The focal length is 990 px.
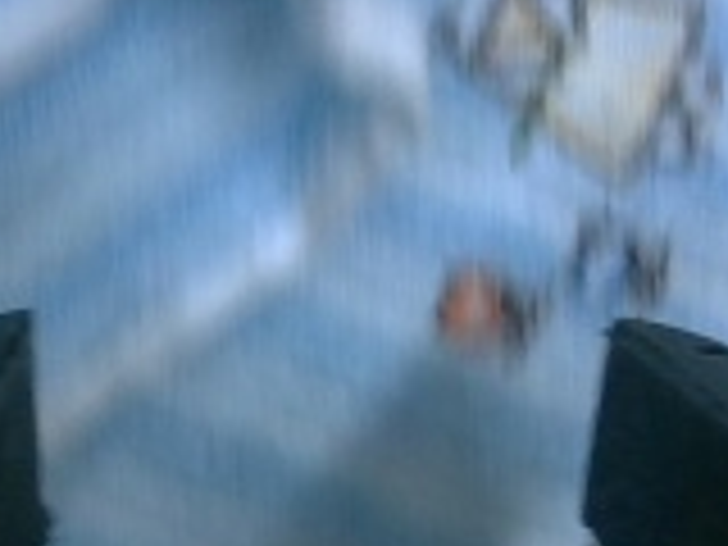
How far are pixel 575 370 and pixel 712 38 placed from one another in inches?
1.76

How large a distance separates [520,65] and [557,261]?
2.5cm

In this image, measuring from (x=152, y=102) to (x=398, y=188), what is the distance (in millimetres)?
29

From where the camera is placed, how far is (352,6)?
0.10 meters

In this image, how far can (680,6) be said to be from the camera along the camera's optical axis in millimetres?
131

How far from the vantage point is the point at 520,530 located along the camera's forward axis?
0.13 meters

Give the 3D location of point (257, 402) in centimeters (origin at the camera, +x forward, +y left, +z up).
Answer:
(12.1, 1.3, -1.6)

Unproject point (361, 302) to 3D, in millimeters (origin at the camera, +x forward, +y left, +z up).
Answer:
(119, 1, -4)

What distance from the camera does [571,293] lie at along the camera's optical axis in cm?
13.1

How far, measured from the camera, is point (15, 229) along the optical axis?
0.11 meters

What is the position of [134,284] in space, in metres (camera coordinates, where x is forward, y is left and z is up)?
(0.110, 0.026, -0.001)

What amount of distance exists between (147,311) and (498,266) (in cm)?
4.6

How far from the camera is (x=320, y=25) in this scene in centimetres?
10.7

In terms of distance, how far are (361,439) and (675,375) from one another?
49 millimetres

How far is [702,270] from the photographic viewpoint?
5.03 inches

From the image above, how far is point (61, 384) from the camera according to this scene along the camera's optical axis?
0.11 m

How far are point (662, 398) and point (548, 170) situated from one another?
1.88 inches

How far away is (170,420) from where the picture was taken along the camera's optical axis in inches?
4.41
